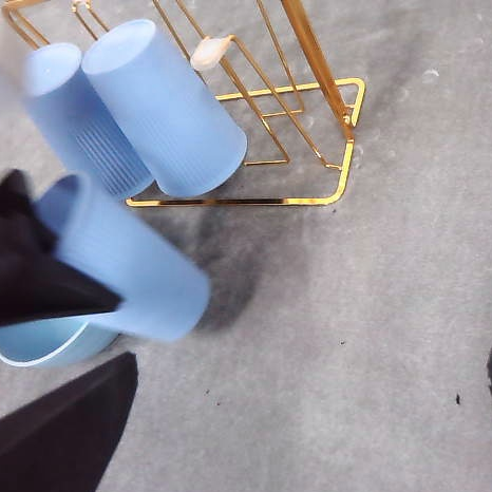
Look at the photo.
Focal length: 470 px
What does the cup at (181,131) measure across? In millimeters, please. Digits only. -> 66
